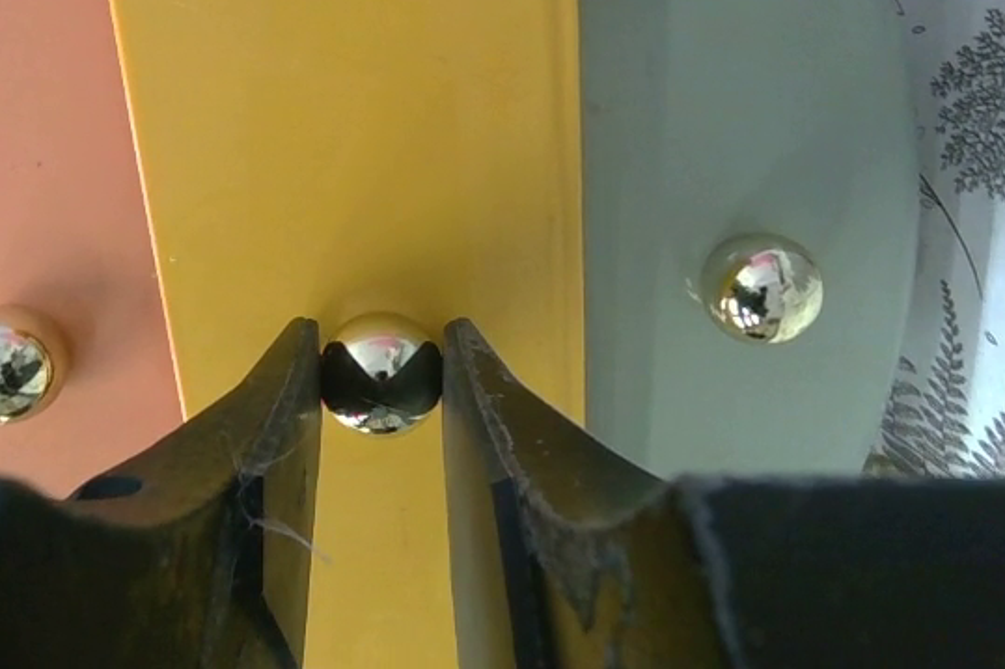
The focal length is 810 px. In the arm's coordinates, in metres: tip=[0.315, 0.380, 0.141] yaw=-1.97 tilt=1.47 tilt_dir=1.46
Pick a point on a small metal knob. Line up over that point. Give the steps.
Small metal knob: pixel (761, 286)
Spot straight below the gripper: (383, 333)
Error right in the picture ≈ -0.004 m
Error up in the picture ≈ -0.006 m (measured in the arm's xy plane; from this camera angle, the point appears above the landing spot)
Picture right, in the arm's axes = (cos(yaw), sin(yaw)) = (cos(-1.97), sin(-1.97)) = (-0.389, -0.921)
Picture up, in the arm's axes = (-sin(yaw), cos(yaw)) = (0.921, -0.389)
Move = error right × picture right + error up × picture up = -0.004 × (-0.389, -0.921) + (-0.006) × (0.921, -0.389) = (-0.004, 0.006) m
Target = tip + move = (0.315, 0.380) + (-0.004, 0.006) = (0.311, 0.386) m
Length of the move = √((-0.004)² + 0.006²) = 0.007 m
Lined up before moving (within 0.02 m)? 0.007 < 0.02, so yes
